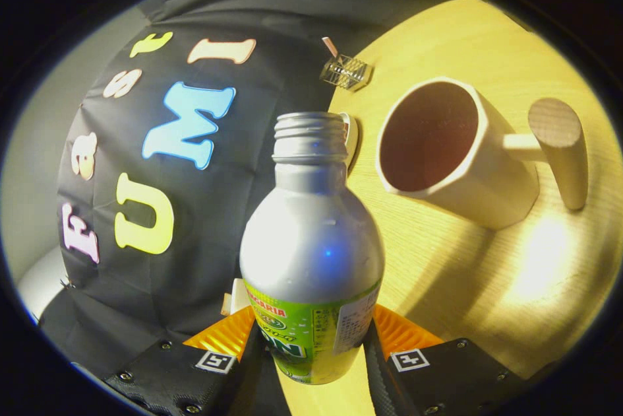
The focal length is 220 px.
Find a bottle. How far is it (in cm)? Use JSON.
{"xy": [312, 251], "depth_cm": 7.3}
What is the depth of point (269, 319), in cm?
8.5
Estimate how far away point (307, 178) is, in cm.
7.7
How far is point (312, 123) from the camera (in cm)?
7.2
